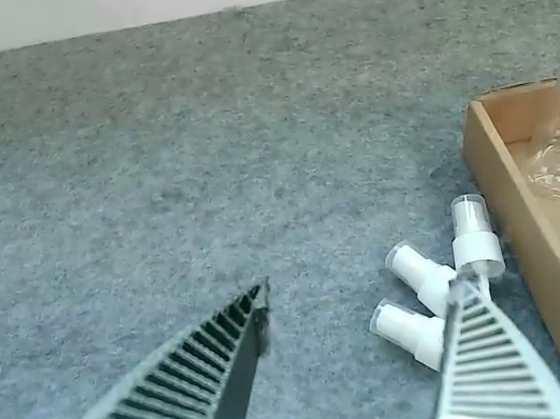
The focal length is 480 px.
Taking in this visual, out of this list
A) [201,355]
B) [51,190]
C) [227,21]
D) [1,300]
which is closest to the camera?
[201,355]

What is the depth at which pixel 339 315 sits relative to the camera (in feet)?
0.792

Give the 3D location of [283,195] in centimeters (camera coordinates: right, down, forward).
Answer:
(0.2, -0.9, 29.1)

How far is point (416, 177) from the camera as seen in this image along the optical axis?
0.284 meters

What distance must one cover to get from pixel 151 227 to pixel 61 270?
0.057 metres

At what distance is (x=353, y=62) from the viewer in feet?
1.155

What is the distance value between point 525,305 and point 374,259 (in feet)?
0.248

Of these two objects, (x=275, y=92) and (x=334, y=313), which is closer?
(x=334, y=313)

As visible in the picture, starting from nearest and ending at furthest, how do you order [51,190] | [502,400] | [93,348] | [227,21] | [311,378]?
[502,400], [311,378], [93,348], [51,190], [227,21]

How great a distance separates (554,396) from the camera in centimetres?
8.1

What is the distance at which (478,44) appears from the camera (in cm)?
34.3

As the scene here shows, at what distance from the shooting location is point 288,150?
31.2 cm

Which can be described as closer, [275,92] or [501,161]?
[501,161]

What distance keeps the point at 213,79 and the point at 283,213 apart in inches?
5.49

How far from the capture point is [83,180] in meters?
0.323

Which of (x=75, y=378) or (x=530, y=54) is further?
(x=530, y=54)

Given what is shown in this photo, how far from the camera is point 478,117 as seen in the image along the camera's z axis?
0.821 ft

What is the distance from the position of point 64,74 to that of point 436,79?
29.1 cm

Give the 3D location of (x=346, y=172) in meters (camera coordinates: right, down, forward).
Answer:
(0.041, -0.023, 0.294)

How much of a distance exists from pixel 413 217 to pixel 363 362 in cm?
8.8

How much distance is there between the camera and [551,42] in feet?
1.095

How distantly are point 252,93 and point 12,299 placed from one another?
206 millimetres

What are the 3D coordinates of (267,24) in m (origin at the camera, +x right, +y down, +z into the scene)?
(-0.010, -0.150, 0.394)
